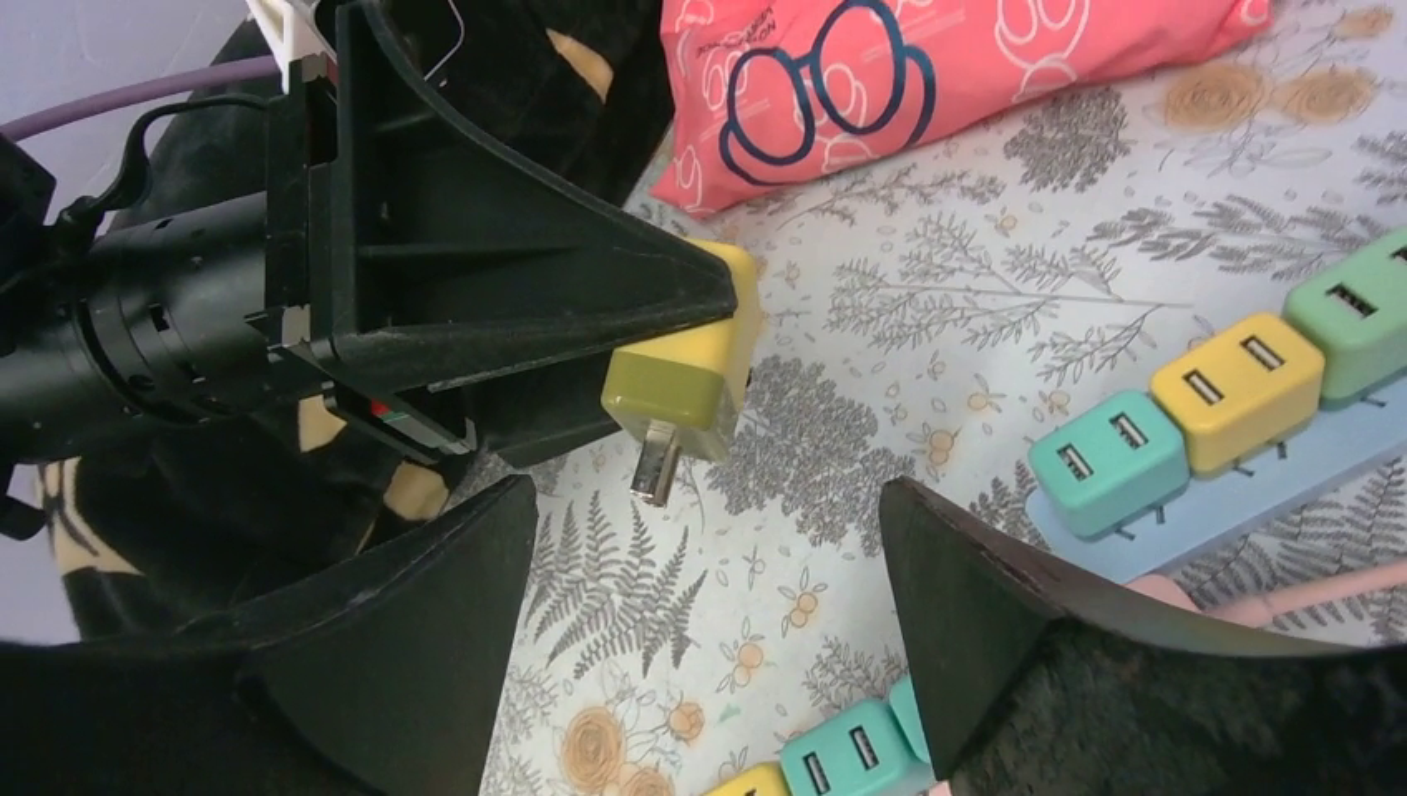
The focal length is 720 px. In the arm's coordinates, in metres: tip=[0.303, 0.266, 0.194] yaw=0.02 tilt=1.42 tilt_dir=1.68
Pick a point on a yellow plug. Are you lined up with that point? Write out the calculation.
Yellow plug: pixel (676, 377)
Spot straight below the gripper: (956, 647)
Gap right in the image ≈ -0.002 m
Gap up in the image ≈ 0.025 m
Image right, in the arm's axes = (cos(yaw), sin(yaw)) = (cos(0.02), sin(0.02)) = (1.000, 0.020)
Image up, in the arm's axes = (-sin(yaw), cos(yaw)) = (-0.020, 1.000)
Move = gap right × image right + gap up × image up = -0.002 × (1.000, 0.020) + 0.025 × (-0.020, 1.000) = (-0.003, 0.025) m
Goal = tip + move = (0.303, 0.266) + (-0.003, 0.025) = (0.300, 0.291) m
Length of the move = √((-0.003)² + 0.025²) = 0.025 m
Lined up (within 0.02 m)? 0.025 ≥ 0.02, so no
